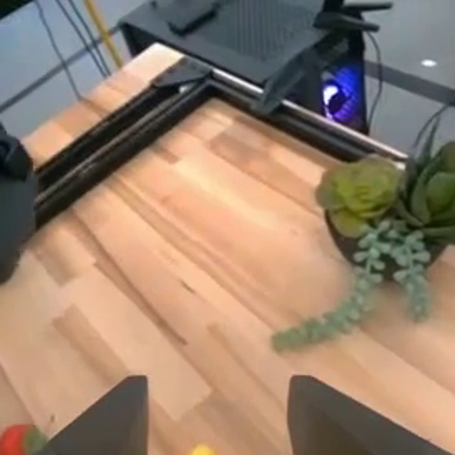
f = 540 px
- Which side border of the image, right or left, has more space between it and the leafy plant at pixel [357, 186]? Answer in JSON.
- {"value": "left"}
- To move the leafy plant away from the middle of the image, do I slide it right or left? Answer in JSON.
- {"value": "right"}
